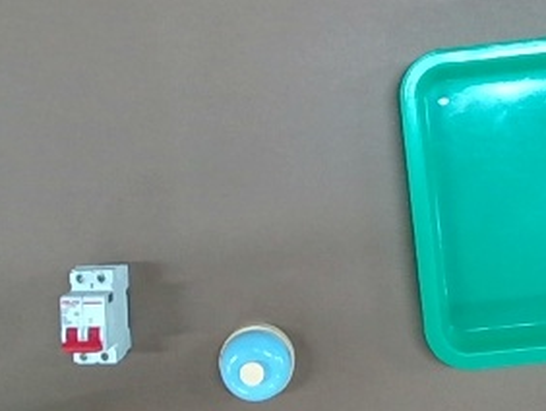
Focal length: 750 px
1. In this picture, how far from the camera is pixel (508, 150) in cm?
62
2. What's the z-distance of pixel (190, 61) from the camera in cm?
64
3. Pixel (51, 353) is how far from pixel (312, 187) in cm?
27
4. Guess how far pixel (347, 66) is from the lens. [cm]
63
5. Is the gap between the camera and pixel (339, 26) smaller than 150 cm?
yes
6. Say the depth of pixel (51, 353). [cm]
68
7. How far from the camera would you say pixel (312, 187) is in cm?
64
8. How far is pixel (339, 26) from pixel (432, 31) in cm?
8
